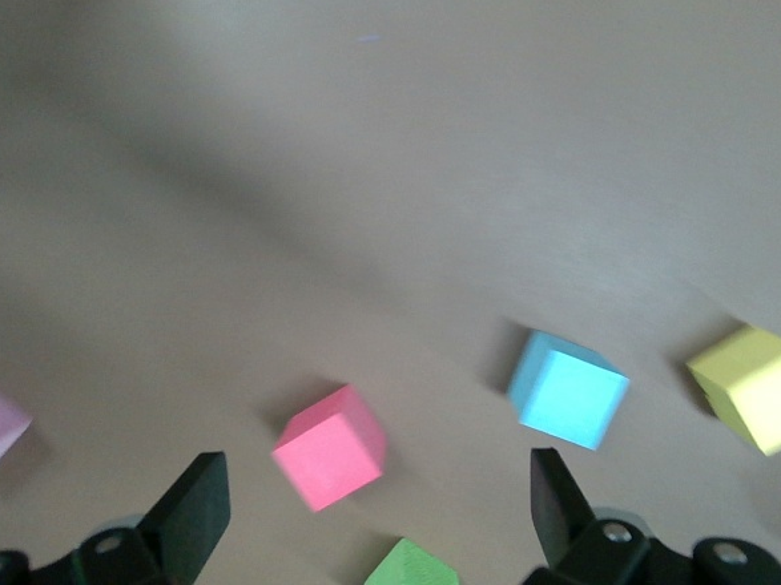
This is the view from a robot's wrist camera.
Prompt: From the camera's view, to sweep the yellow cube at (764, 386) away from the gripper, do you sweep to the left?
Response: No

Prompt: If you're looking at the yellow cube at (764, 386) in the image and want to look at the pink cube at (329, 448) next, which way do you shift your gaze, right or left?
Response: Left

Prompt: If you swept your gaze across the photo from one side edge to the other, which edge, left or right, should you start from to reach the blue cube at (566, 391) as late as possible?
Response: Left

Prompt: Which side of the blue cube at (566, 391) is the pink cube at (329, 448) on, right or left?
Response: Left

